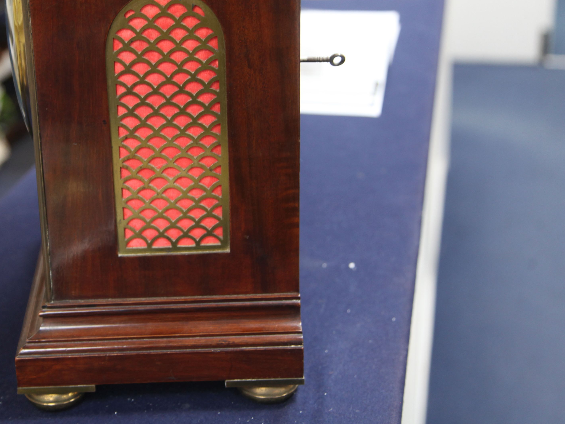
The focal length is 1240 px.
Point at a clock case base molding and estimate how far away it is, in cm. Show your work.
Position in the image: (158, 341)
Edge pixels: (18, 347), (300, 339)
Apparent size = √((300 − 18)² + (347 − 339)²) = 282 px
True size ≈ 18.5 cm
Distance = focal length × true size ÷ apparent size = 1240 × 18.5 ÷ 282 = 81.3 cm
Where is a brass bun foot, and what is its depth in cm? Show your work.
Position in the image: (269, 393)
Edge pixels: (240, 393), (297, 389)
Apparent size = √((297 − 240)² + (393 − 389)²) = 57 px
True size ≈ 3.7 cm
Distance = focal length × true size ÷ apparent size = 1240 × 3.7 ÷ 57 = 80.5 cm
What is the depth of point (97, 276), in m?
0.815
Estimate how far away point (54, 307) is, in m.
0.817
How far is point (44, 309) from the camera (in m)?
0.818
